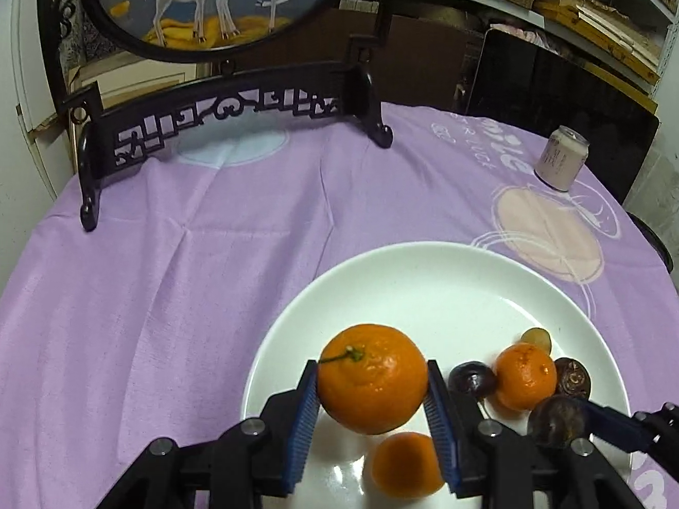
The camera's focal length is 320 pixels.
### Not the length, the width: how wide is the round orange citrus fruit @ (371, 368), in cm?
3.7 centimetres

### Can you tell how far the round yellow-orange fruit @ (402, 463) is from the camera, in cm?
13.0 centimetres

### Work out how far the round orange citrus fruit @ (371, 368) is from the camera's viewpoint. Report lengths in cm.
9.7 centimetres

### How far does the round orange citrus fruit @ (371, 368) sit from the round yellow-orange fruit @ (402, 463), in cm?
6.7 centimetres

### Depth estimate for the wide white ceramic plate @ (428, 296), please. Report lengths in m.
0.224 metres

